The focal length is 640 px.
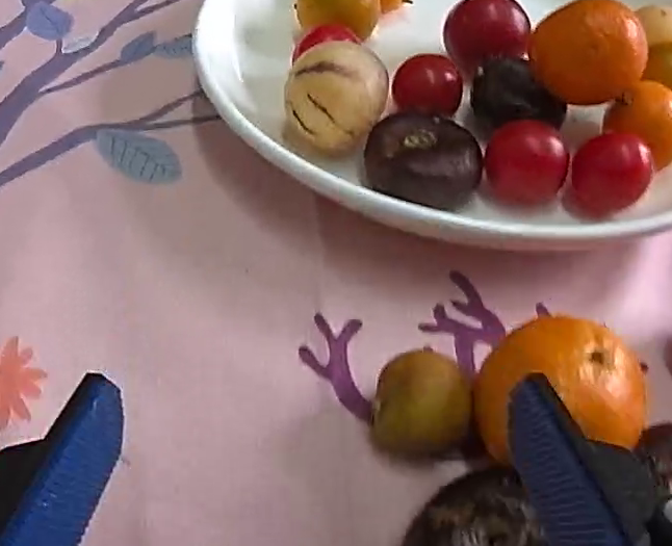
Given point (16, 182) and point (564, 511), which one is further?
point (16, 182)

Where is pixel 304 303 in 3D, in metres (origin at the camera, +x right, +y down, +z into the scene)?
(-0.010, 0.010, 0.206)

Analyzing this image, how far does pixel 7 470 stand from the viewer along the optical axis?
0.083 metres

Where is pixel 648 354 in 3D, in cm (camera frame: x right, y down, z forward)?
(10.4, 2.8, 19.4)

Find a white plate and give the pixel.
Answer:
[240, 79]

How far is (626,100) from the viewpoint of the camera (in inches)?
8.38

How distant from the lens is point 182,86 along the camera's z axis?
28.1 cm

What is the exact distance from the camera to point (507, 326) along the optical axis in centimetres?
20.2

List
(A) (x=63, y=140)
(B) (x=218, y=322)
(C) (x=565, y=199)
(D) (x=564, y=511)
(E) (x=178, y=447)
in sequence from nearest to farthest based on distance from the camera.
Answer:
(D) (x=564, y=511)
(E) (x=178, y=447)
(B) (x=218, y=322)
(C) (x=565, y=199)
(A) (x=63, y=140)

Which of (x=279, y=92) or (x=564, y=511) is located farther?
(x=279, y=92)

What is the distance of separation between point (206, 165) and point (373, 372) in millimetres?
109

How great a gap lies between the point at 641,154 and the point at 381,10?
0.501 ft

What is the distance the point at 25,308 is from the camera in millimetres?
202

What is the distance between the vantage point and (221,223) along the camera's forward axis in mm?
226

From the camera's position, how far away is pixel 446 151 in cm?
21.2

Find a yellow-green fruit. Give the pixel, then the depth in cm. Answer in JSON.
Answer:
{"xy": [419, 404], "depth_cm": 16.1}

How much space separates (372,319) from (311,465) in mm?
52

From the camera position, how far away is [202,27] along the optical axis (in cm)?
24.9

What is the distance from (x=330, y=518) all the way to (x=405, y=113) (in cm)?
13.9
